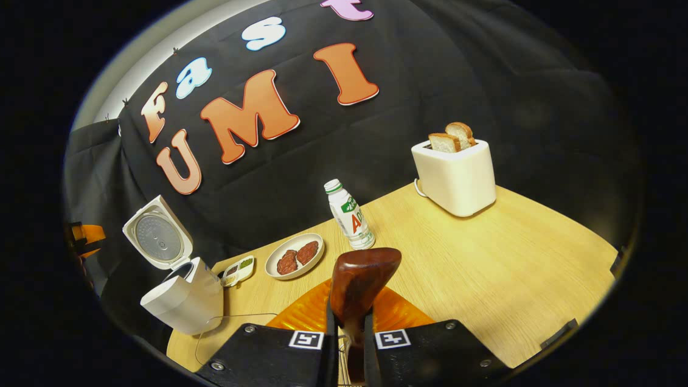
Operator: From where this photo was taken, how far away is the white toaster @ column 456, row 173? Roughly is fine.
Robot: 0.32 m.
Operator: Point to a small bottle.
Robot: column 350, row 215
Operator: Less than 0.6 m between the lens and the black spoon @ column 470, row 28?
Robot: Not found.
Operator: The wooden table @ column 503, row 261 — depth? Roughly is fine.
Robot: 0.21 m.
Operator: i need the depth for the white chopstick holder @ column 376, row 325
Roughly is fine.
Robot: Not in the image.
